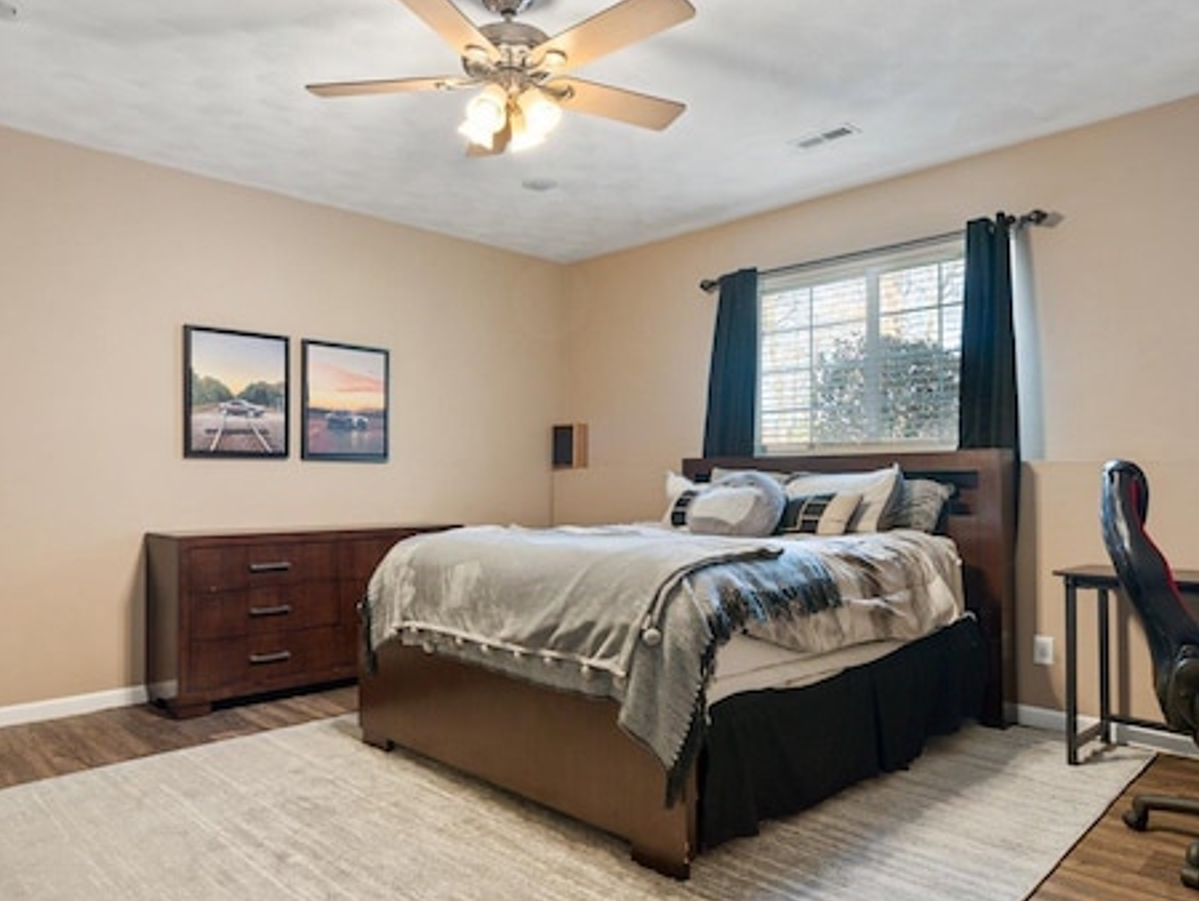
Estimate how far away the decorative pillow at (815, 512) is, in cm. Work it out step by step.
Edges: (782, 515), (857, 514)
Real span ~ 35.0 cm
Apparent span = sqrt((857 - 782)**2 + (515 - 514)**2) = 75 px
Focal length ~ 830 px
Distance = focal length * real span / apparent span = 830 * 35.0 / 75 = 387.3 cm
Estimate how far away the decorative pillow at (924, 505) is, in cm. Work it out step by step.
Edges: (931, 478), (920, 532)
Real span ~ 25.2 cm
Apparent span = sqrt((931 - 920)**2 + (532 - 478)**2) = 55 px
Distance = focal length * real span / apparent span = 830 * 25.2 / 55 = 380.3 cm
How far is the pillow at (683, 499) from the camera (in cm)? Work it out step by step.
Edges: (688, 476), (669, 525)
Real span ~ 27.7 cm
Apparent span = sqrt((688 - 669)**2 + (525 - 476)**2) = 53 px
Distance = focal length * real span / apparent span = 830 * 27.7 / 53 = 433.8 cm
